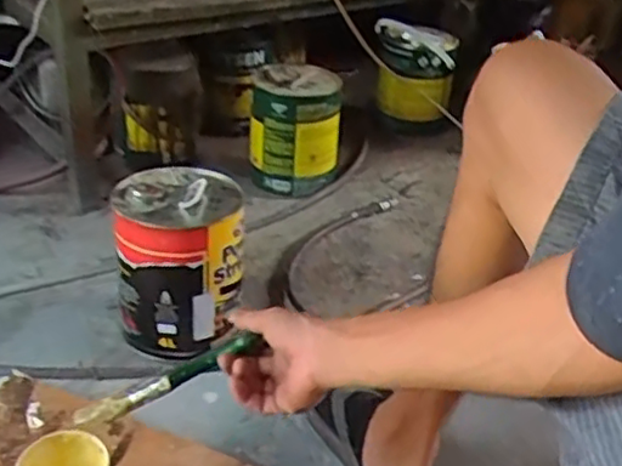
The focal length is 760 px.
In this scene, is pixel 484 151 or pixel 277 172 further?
pixel 277 172

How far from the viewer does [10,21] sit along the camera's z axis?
4.657 ft

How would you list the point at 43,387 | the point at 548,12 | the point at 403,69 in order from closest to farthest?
the point at 43,387
the point at 403,69
the point at 548,12

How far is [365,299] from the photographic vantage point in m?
1.18

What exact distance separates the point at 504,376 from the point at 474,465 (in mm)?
456

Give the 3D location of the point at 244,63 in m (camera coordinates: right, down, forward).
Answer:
(-0.145, -0.372, 1.674)

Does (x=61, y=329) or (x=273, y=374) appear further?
(x=61, y=329)

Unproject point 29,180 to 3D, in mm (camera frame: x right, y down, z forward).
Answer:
(-510, -96, 1400)

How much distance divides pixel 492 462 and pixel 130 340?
0.48 metres

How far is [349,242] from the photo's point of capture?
130.0 centimetres

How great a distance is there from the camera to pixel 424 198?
149.3 centimetres

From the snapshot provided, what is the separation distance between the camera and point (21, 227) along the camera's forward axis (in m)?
1.31

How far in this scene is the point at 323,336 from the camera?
1.910 feet

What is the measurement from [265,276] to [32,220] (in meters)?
0.43

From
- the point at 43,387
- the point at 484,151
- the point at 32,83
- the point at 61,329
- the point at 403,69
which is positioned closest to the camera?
the point at 484,151

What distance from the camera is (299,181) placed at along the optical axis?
1.44 metres

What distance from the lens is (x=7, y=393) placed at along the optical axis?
3.050 feet

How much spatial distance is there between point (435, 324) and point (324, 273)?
713 millimetres

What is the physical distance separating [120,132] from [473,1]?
1.14m

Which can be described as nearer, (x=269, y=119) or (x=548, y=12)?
(x=269, y=119)

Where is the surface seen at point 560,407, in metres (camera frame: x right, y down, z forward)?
(0.159, 0.111, 0.479)

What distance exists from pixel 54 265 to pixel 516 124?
842mm

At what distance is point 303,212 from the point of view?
1.40 meters
